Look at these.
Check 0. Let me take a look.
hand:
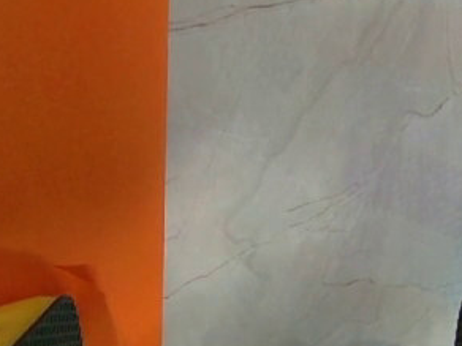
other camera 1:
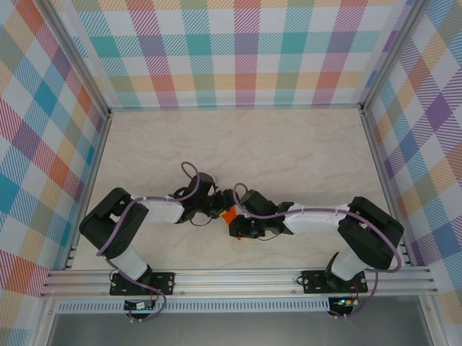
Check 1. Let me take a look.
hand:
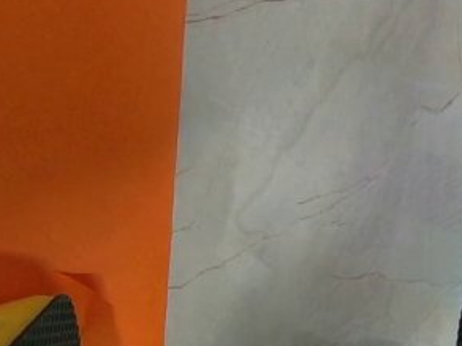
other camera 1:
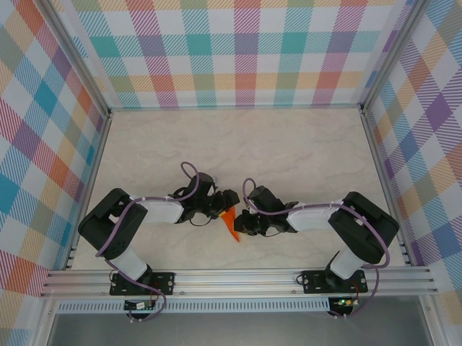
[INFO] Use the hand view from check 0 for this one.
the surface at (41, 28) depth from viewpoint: 0.082 meters
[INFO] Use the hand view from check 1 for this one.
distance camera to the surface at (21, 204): 0.089 meters
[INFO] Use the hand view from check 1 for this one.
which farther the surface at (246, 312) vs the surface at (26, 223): The surface at (246, 312)
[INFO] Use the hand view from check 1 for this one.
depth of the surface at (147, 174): 0.105 meters
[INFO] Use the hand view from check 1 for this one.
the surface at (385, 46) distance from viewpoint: 0.152 meters
